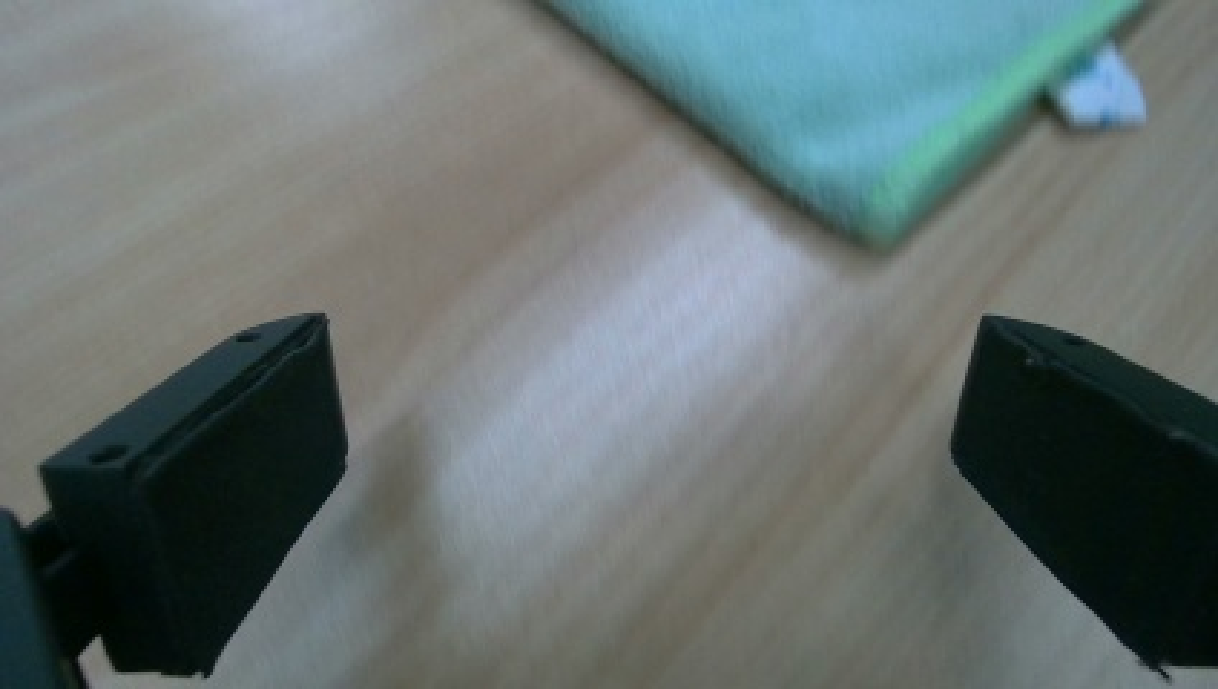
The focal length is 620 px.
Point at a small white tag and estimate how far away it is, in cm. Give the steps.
Pixel: (1101, 101)
Opposite edges: (1079, 68), (1122, 128)
Apparent span = √((1122 - 1079)² + (128 - 68)²) = 74 px
Physical span ≈ 1.7 cm
Depth = focal length · physical span / apparent span = 620 · 1.7 / 74 = 14.2 cm
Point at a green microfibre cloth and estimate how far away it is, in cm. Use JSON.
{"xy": [860, 93], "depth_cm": 12.8}
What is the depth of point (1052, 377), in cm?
7.2
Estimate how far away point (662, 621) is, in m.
0.10
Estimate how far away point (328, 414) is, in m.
0.08
